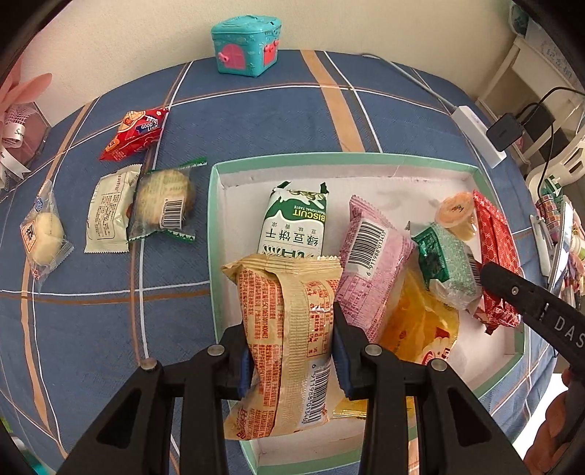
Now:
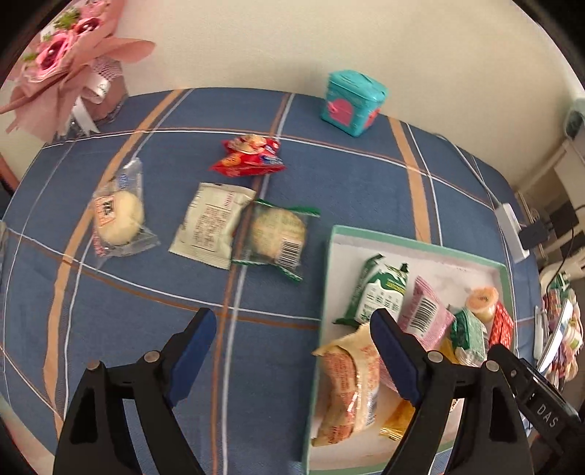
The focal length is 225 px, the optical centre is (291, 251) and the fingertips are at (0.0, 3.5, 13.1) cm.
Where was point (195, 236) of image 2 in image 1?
[96, 229]
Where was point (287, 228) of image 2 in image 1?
[169, 188]
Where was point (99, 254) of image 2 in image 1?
[36, 277]
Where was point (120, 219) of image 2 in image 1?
[40, 238]
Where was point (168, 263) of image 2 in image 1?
[85, 264]
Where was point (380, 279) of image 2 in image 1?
[282, 209]
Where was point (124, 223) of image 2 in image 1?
[44, 241]
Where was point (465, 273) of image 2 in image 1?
[425, 183]
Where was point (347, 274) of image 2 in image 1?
[250, 216]
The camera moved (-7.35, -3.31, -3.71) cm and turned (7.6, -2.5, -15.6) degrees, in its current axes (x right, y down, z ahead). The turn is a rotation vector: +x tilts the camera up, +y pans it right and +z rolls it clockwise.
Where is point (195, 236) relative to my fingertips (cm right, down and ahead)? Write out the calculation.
Match in image 1: (96, 229)
Lens distortion: too large to triangulate
Estimated depth ≈ 19.8 cm
Right of the camera ≈ -9.1 cm
Down from the camera ≈ -1.4 cm
From the fingertips = (right, down, depth) - fingertips = (-9.1, -1.4, 19.8) - (0.0, 3.5, 13.1) = (-9.1, -4.9, 6.7) cm
Between the fingers? no
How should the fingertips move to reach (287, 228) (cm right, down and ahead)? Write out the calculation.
Match in image 1: (169, 188)
Lens distortion: too large to triangulate
Estimated depth ≈ 20.5 cm
Right of the camera = (x - centre x) · depth / focal length = (287 - 291) · 20.5 / 225 = -0.4 cm
Down from the camera = (y - centre y) · depth / focal length = (228 - 251) · 20.5 / 225 = -2.1 cm
From the fingertips = (right, down, depth) - fingertips = (-0.4, -2.1, 20.5) - (0.0, 3.5, 13.1) = (-0.4, -5.6, 7.4) cm
Between the fingers? no
